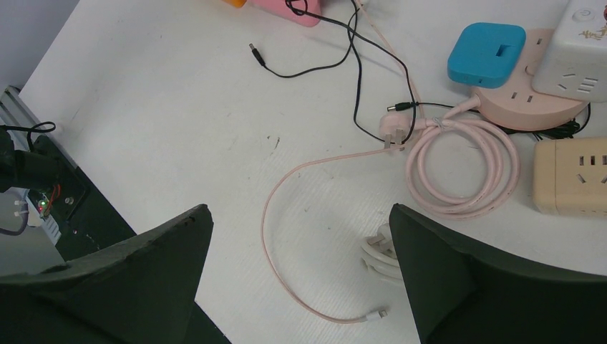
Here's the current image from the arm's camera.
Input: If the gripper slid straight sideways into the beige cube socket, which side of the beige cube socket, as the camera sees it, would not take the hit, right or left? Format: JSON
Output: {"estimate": "right"}
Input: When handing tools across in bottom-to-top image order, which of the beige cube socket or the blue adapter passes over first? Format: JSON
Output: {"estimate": "the beige cube socket"}
